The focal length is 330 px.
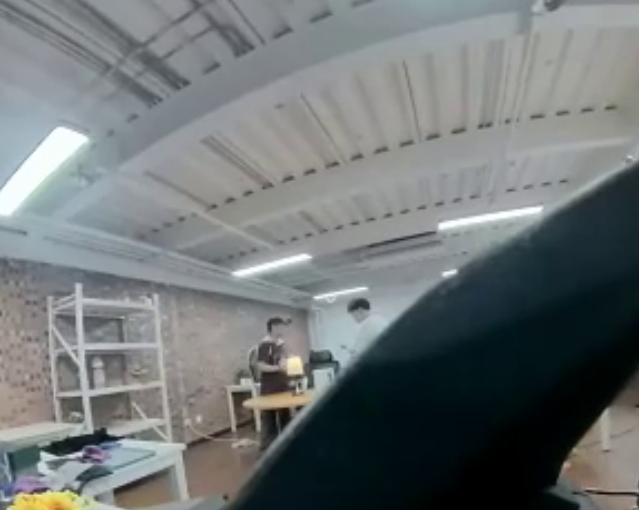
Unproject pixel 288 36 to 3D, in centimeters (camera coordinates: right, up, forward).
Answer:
(-17.8, 132.5, 195.8)

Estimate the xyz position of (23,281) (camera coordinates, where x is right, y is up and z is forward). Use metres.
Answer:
(-2.915, -0.099, 2.712)

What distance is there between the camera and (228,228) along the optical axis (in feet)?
12.856

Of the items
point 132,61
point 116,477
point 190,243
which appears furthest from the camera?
point 190,243

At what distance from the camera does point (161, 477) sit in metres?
2.815

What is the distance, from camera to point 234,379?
5410 mm

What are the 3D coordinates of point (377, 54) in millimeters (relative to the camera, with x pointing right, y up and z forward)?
(315, 1131, 1833)

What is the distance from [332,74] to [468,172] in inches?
101.35

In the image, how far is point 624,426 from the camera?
2.356 metres

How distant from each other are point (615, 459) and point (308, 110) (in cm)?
371.6

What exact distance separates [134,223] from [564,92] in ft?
15.426

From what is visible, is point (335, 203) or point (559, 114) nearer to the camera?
point (559, 114)

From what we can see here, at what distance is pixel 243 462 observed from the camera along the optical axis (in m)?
3.209

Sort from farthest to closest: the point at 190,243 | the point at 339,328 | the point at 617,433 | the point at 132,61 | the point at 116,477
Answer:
the point at 339,328, the point at 190,243, the point at 617,433, the point at 132,61, the point at 116,477

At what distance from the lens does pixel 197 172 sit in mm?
3269

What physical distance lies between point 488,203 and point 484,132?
1783 mm

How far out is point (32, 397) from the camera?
2.403 metres

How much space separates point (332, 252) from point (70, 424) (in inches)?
160.69

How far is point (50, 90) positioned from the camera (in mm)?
1869

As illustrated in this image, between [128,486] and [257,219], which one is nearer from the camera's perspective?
[128,486]

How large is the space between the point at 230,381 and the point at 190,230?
2.661 meters

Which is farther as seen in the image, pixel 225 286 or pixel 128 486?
pixel 225 286

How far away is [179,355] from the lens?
443.7 centimetres
